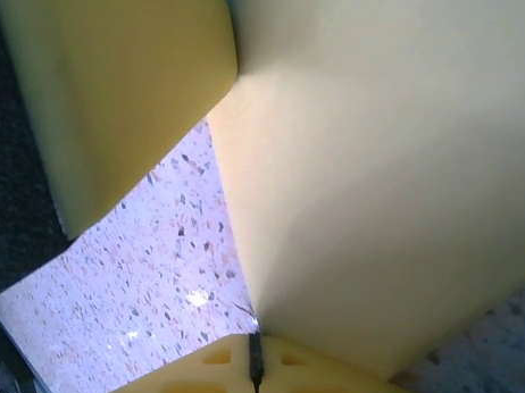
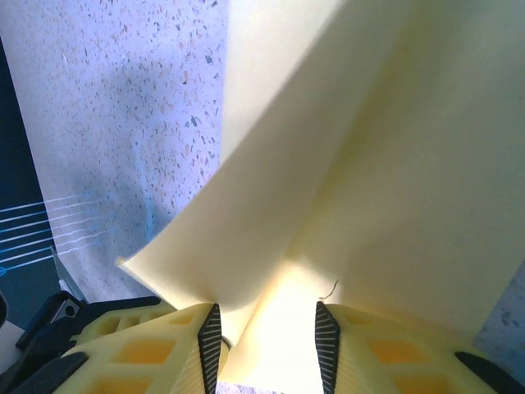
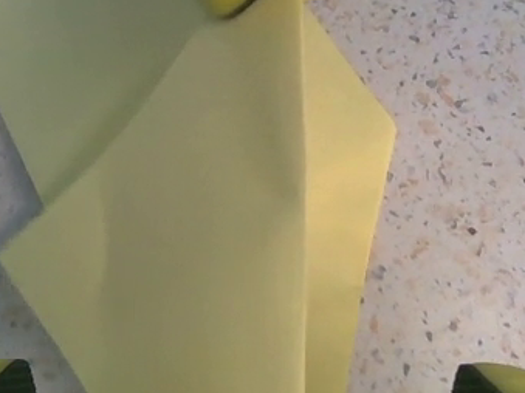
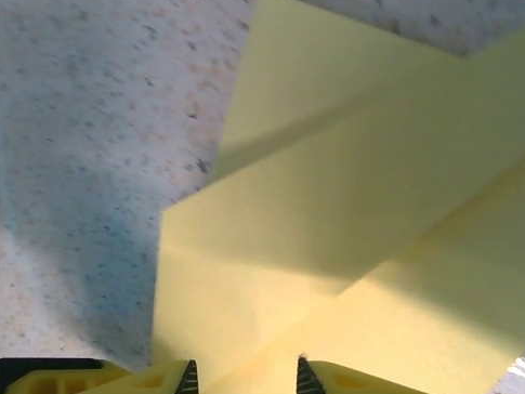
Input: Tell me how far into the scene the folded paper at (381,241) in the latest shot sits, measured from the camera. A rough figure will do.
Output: 11 centimetres
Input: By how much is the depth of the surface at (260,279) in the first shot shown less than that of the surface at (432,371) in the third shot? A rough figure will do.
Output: 6 centimetres
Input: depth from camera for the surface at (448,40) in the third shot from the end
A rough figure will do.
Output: 6 centimetres
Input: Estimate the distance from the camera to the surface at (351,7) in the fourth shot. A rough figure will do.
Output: 10 centimetres
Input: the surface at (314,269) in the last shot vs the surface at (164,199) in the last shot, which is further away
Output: The surface at (164,199) in the last shot
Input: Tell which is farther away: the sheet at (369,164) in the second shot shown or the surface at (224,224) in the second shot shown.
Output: The surface at (224,224) in the second shot shown
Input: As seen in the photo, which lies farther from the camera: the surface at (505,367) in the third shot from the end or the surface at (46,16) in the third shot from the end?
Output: The surface at (46,16) in the third shot from the end
